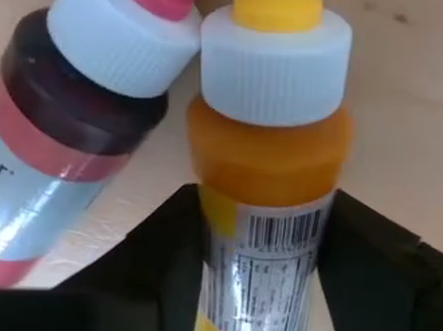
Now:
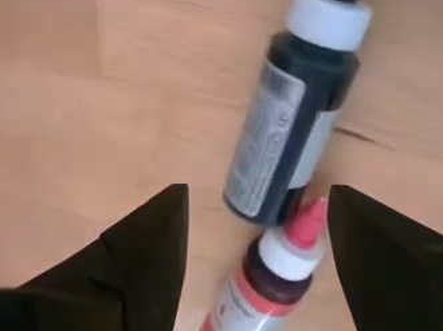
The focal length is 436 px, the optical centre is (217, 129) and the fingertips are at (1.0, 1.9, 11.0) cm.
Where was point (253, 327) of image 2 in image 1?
[22, 200]
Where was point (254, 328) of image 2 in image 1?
[27, 204]
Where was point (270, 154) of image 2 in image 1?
out of view
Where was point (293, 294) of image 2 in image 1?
[125, 128]
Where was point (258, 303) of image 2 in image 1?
[36, 147]
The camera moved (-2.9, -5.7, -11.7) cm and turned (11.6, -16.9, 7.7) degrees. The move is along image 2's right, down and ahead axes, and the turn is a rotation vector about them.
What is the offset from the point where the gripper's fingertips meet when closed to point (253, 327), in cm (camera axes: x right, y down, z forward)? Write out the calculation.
In image 1: (22, 200)
Lens distortion: small
With the camera's turn undone = (22, 200) rotated by (-11.6, 16.9, -7.7) degrees = (172, 303)
Shift in x = 172 - 253 = -81 px
Pixels from centre = 172 - 217 = -45 px
Depth = (focal length * move right - pixels from centre * move ahead) / shift = (436 * (-2.9) - (-45) * (-11.7)) / (-81) = (-1264.4 - 526.5) / (-81) = -1790.9 / (-81) = 22.1 cm
Right of the camera = (x - centre x) * depth / focal length = (253 - 217) * 22.1 / 436 = 1.8 cm
Down from the camera = (y - centre y) * depth / focal length = (327 - 129) * 22.1 / 436 = 10.0 cm
From the fingertips = (right, down, depth) - fingertips = (1.8, 10.0, 22.1) - (1.0, 1.9, 11.0) = (0.8, 8.1, 11.1) cm
Between the fingers? no
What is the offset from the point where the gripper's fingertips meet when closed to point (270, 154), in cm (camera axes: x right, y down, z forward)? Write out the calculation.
In image 1: out of view, so can't triangulate
Depth by eye: about 16.8 cm
Right of the camera = (x - centre x) * depth / focal length = (270 - 217) * 16.8 / 436 = 2.0 cm
Down from the camera = (y - centre y) * depth / focal length = (154 - 129) * 16.8 / 436 = 1.0 cm
From the fingertips = (right, down, depth) - fingertips = (2.0, 1.0, 16.8) - (1.0, 1.9, 11.0) = (1.0, -0.9, 5.8) cm
Between the fingers? no
